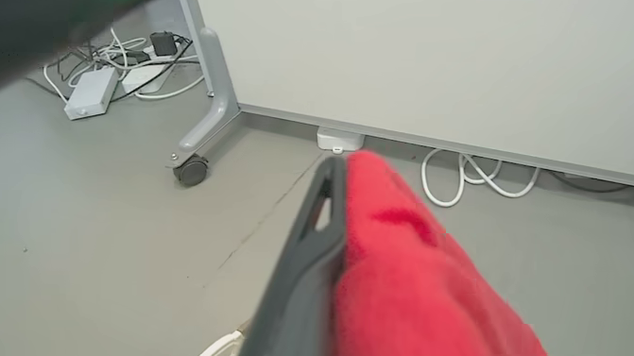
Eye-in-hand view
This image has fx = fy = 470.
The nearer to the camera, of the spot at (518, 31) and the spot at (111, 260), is the spot at (518, 31).
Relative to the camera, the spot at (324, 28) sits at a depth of 75.4 cm.
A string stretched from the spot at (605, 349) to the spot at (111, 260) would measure 74.5 cm.
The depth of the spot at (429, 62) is 70.2 cm.
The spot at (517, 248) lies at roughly 69.2 cm from the camera.
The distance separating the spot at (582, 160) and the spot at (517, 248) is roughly 17.2 cm.
